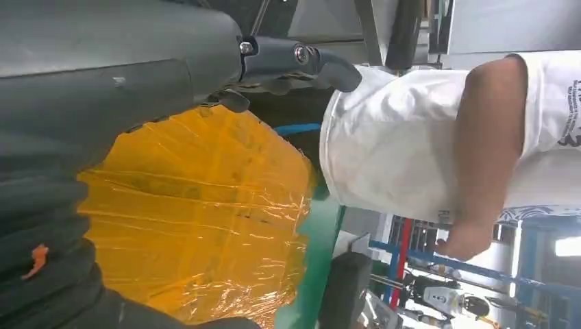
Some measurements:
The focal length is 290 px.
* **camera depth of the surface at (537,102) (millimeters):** 400
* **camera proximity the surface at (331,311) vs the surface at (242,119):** surface at (242,119)
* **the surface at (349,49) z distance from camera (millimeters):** 995
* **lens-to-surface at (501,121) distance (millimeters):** 420
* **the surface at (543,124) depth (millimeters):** 405
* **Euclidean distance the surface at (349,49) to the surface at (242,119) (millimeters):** 730
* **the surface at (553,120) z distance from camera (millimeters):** 401
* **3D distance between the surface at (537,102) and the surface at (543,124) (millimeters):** 33
